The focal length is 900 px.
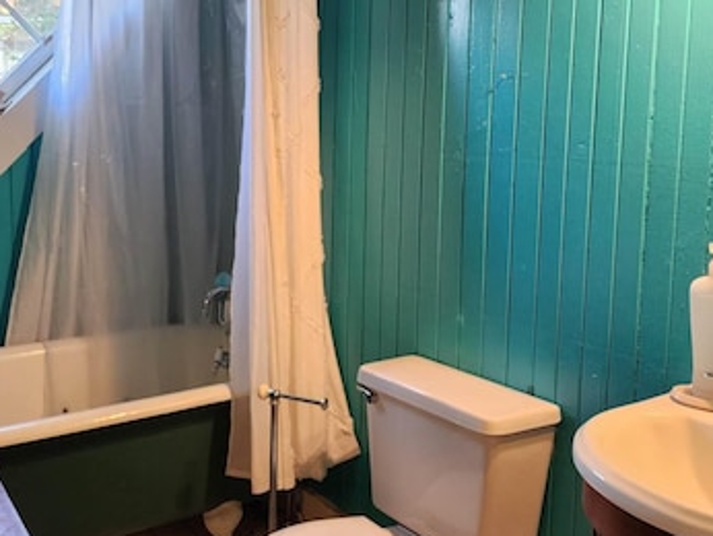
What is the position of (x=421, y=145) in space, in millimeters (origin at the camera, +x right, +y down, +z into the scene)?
(179, -343, 2496)

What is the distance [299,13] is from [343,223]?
67 cm

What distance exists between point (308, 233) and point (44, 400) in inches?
44.8

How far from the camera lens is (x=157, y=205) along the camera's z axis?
3.15 metres

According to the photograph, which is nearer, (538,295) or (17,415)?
(538,295)

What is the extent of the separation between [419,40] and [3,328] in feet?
5.81

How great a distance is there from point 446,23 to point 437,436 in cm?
107

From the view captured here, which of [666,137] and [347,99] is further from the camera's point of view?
[347,99]

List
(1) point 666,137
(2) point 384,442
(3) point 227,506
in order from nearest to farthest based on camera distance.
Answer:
(1) point 666,137
(2) point 384,442
(3) point 227,506

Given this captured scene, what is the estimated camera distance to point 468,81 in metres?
2.32

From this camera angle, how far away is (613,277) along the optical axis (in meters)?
2.02

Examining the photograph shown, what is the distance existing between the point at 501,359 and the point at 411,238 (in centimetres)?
46

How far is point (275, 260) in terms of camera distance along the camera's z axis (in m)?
2.66

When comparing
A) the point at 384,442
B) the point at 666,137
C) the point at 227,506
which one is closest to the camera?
the point at 666,137

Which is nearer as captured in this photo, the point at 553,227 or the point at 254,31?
the point at 553,227

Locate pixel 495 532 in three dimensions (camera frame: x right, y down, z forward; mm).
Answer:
(318, 607, 2130)

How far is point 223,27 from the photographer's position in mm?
3109

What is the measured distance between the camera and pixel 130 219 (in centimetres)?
311

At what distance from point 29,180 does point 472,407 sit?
1.82 metres

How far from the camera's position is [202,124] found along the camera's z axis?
3.17 meters

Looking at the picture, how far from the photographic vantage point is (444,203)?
244 cm

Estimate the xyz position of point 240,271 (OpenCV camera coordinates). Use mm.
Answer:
(-357, 8, 2728)

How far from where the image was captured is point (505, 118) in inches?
87.6
